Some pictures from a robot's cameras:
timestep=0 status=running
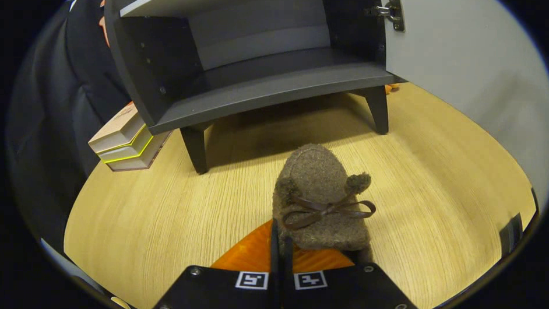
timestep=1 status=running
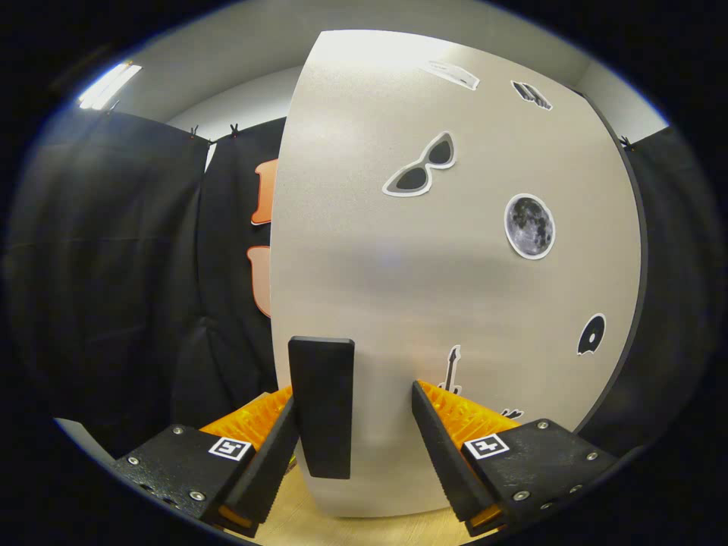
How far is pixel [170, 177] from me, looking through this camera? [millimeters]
776 mm

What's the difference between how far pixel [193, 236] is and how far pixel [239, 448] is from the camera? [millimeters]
874 mm

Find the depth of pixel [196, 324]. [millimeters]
914 mm

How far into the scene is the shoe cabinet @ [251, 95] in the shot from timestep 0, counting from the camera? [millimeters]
202 mm

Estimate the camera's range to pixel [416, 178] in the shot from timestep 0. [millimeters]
190 mm

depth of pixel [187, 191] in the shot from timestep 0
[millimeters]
269 mm

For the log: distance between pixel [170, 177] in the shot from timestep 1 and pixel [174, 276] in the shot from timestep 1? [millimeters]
520 mm

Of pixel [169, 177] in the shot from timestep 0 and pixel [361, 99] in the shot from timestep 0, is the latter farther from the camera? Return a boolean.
true

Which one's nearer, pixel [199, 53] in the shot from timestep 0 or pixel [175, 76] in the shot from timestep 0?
pixel [175, 76] in the shot from timestep 0

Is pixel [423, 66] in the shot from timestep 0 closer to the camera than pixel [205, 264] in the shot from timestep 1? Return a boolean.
true

